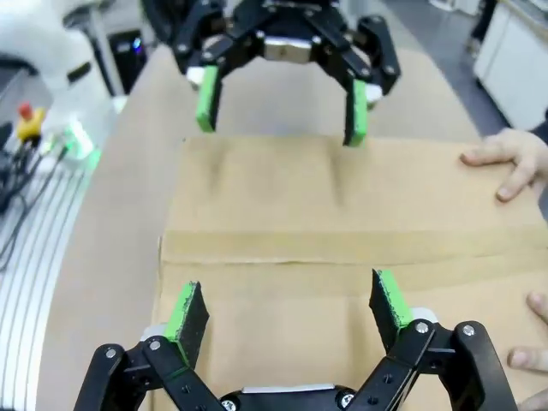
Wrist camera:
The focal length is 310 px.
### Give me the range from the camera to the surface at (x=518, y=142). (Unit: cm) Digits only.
25.8

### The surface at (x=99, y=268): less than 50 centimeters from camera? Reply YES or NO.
YES

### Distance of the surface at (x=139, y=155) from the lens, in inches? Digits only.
15.5

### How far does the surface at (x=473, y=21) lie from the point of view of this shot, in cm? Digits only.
301.4

